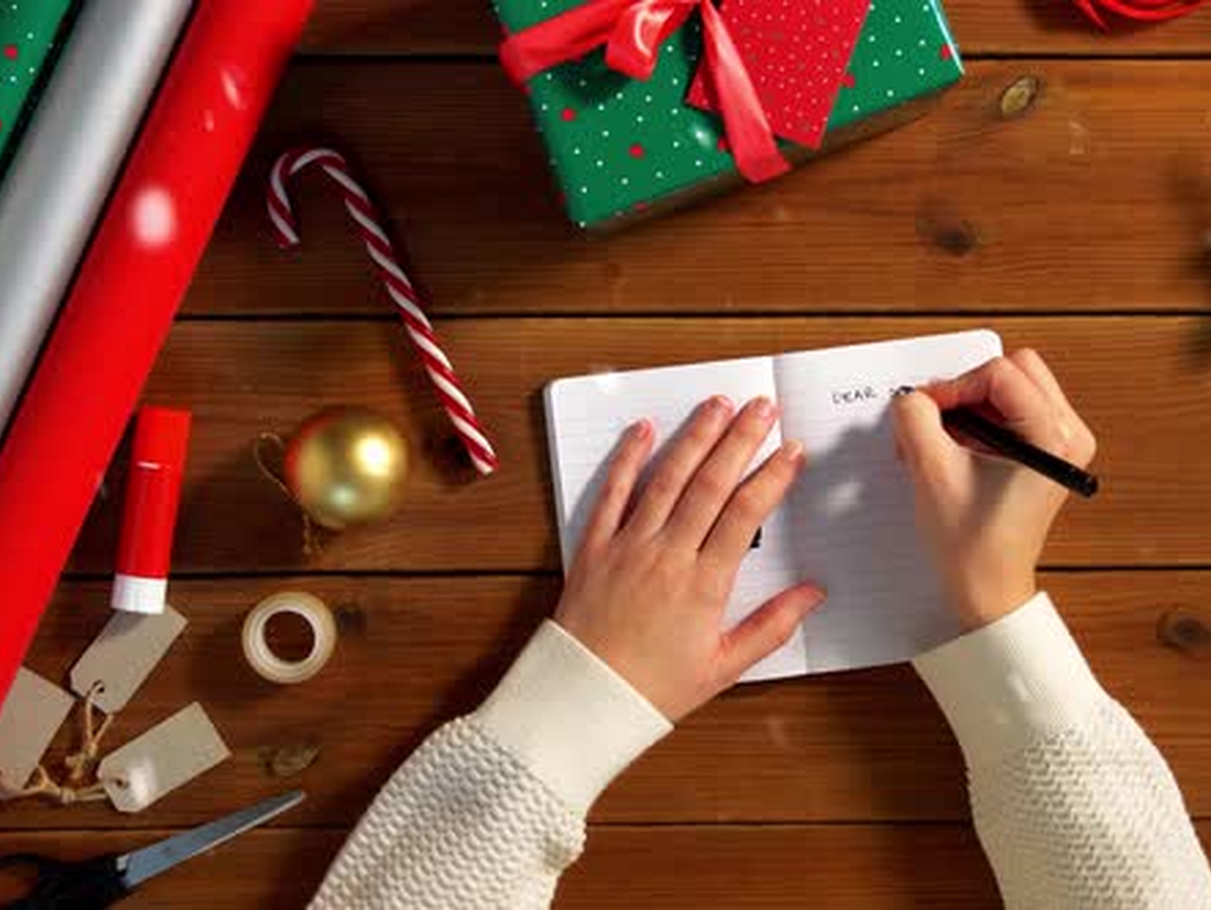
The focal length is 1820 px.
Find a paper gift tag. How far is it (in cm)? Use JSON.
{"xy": [20, 733], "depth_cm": 98.8}
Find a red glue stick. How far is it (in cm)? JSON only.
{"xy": [152, 511], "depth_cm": 95.9}
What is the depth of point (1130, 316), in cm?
100.2
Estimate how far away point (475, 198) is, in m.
0.990
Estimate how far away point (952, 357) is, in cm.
98.9
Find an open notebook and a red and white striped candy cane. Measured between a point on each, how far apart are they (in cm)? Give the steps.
Open notebook: pixel (826, 497), depth ≈ 99.3 cm
Red and white striped candy cane: pixel (390, 283), depth ≈ 96.5 cm
Offset across the image ≈ 25.9 cm
Depth offset = 99.3 - 96.5 = 2.8 cm
Distance = √(offset across the image² + depth offset²) = √(25.9² + 2.8²) = 26.1 cm
